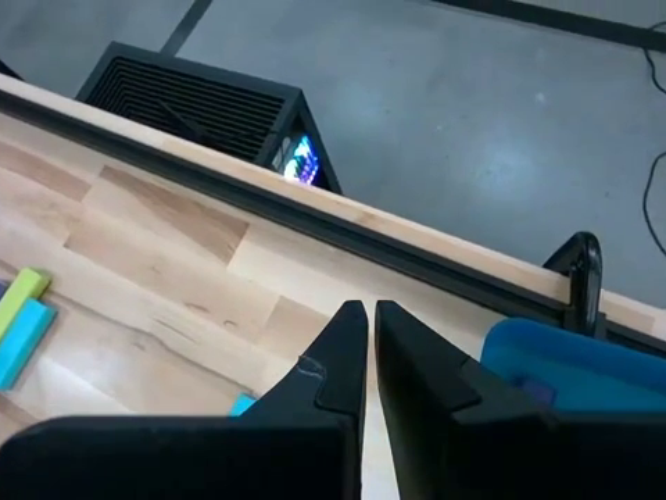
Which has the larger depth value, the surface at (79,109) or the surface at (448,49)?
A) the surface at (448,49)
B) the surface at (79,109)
A)
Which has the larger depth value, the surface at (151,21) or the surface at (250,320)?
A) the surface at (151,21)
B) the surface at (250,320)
A)
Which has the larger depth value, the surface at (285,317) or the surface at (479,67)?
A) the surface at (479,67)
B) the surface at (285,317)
A)
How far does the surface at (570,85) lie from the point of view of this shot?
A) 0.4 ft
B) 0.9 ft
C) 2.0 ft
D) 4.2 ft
D)
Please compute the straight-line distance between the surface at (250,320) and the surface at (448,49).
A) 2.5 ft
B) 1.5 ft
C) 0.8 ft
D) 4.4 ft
D)
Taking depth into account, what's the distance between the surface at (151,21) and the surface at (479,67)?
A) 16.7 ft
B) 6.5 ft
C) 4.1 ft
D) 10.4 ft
C)
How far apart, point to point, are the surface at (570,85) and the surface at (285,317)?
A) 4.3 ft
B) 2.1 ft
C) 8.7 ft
A)
